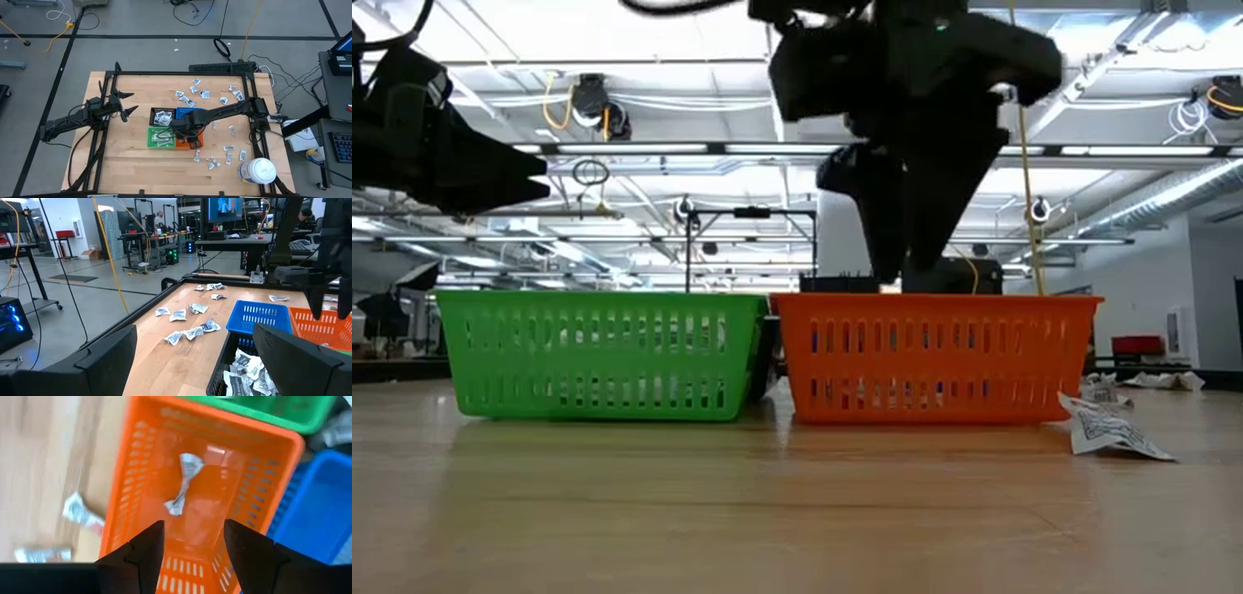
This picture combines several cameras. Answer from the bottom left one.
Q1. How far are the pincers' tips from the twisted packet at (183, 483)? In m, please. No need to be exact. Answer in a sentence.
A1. The twisted packet at (183, 483) sits 0.07 m from the gripper's fingertips.

